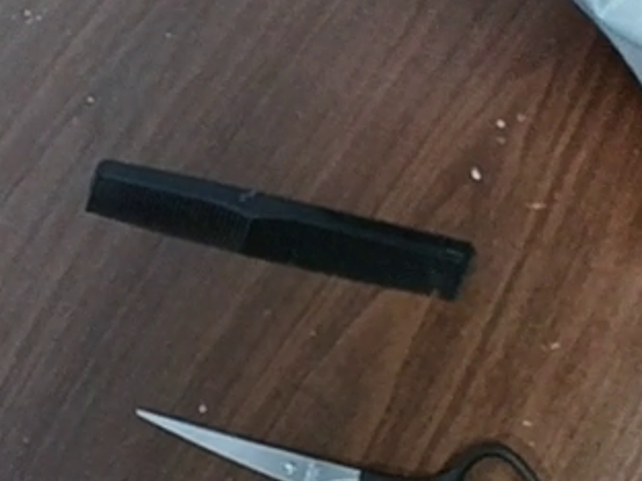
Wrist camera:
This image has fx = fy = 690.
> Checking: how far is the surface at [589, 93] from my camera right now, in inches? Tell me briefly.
Its depth is about 9 in.
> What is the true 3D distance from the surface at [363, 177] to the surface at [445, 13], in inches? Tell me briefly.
About 3 in.
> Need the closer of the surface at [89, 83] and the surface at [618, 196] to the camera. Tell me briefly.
I'd say the surface at [618, 196].
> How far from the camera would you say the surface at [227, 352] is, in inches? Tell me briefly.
The surface at [227, 352] sits about 10 in away.
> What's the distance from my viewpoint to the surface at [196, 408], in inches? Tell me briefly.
Maybe 10 in.
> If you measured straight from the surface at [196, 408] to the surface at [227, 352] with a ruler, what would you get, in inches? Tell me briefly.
About 1 in.
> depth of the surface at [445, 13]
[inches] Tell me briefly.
The camera is 11 in from the surface at [445, 13].
